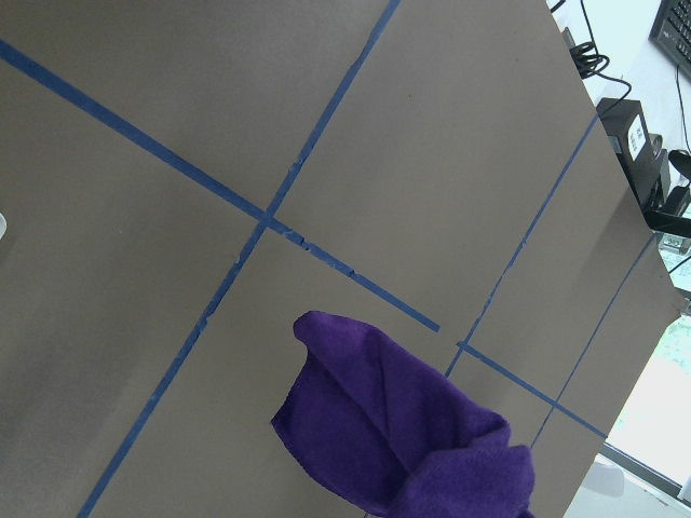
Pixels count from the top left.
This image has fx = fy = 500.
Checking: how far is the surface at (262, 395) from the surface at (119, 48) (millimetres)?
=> 340 millimetres
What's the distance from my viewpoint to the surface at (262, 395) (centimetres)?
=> 51.6 centimetres
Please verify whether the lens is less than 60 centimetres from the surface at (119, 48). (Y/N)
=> Y
